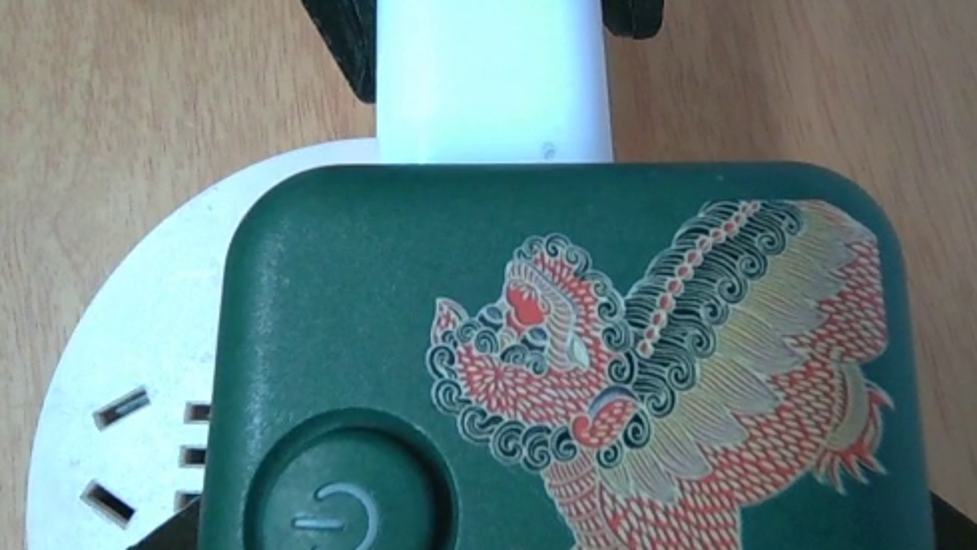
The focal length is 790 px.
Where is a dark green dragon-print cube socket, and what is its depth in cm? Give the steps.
Position in the image: (563, 429)
Edge pixels: (212, 427), (920, 427)
Apparent size = 920 − 212 = 708 px
Real size ≈ 5.4 cm
Depth = focal length × real size / apparent size = 790 × 5.4 / 708 = 6.0 cm
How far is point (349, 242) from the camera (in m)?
0.06
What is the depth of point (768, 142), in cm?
15.7
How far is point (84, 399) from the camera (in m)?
0.12
